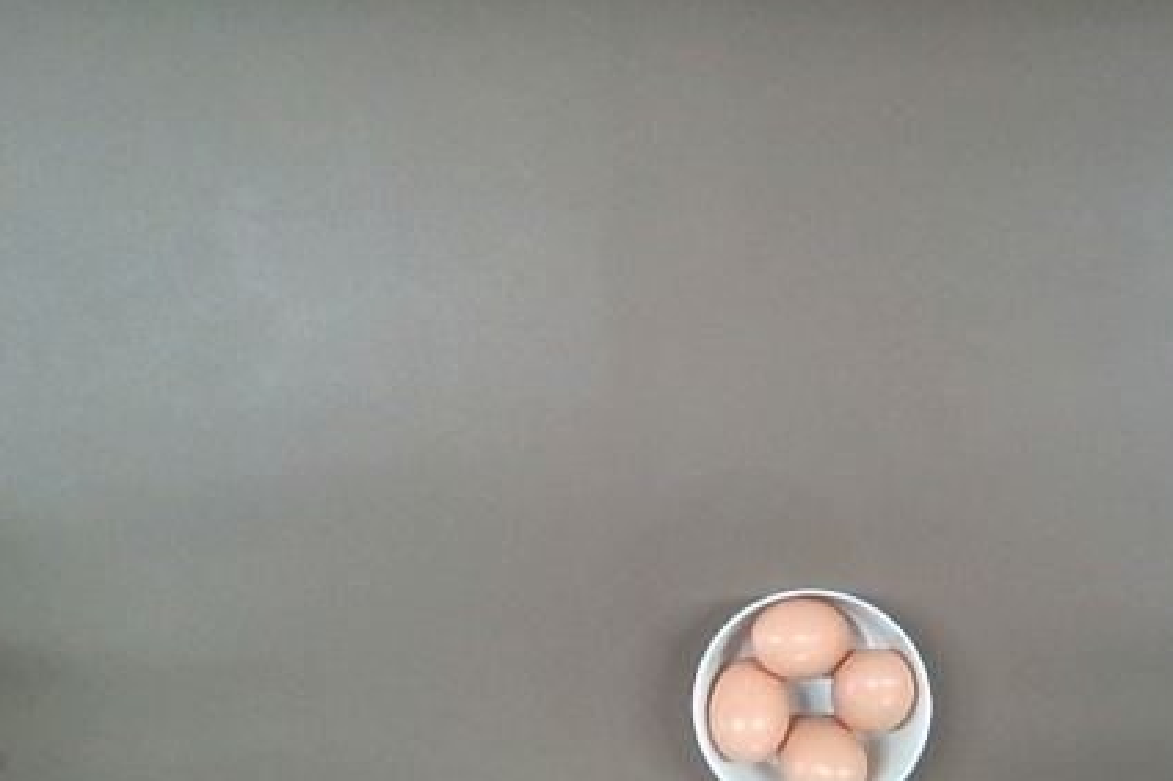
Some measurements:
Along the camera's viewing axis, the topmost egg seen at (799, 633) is 528 millimeters out.
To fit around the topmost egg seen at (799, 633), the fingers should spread 50 millimeters.
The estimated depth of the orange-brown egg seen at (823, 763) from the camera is 527 millimeters.
